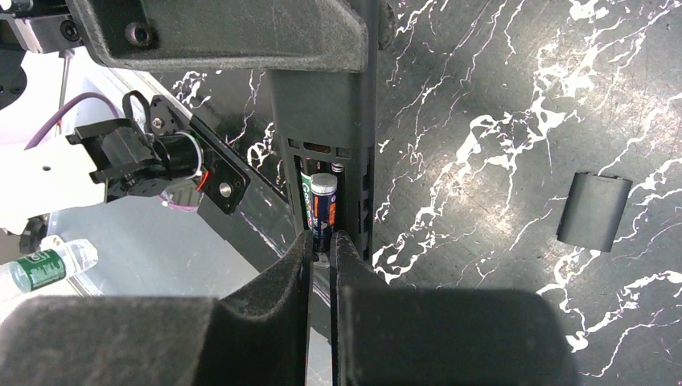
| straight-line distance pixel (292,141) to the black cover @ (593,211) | 28.5 cm |
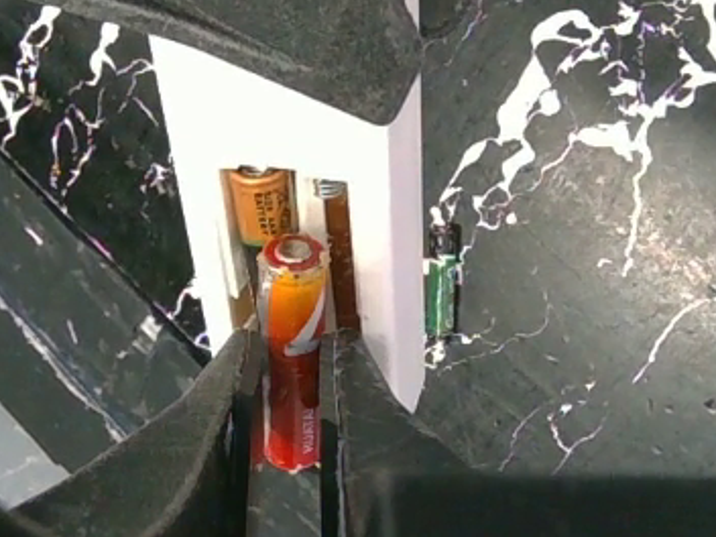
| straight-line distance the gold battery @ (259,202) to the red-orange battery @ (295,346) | 2.4 cm |
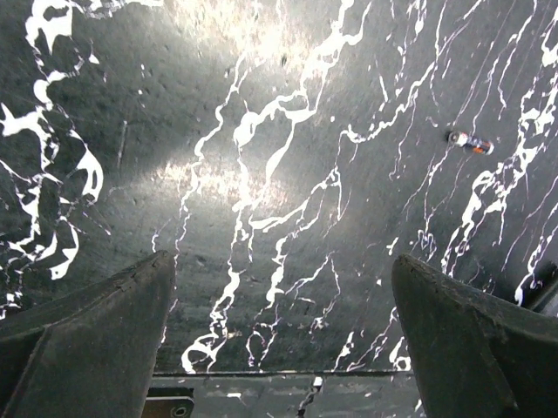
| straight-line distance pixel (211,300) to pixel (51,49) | 17.3 cm |
